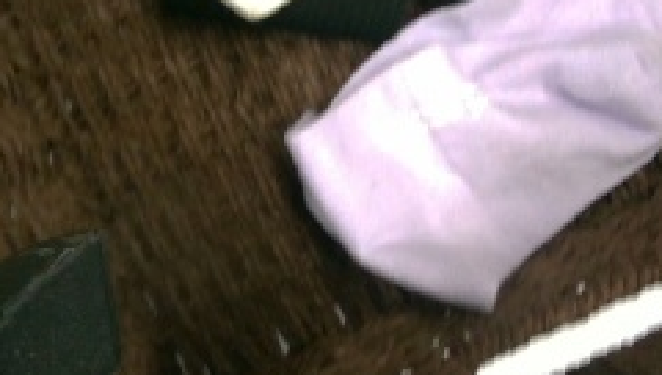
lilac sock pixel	(522, 122)
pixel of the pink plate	No pink plate in this image
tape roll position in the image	Not visible
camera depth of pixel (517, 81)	199 millimetres
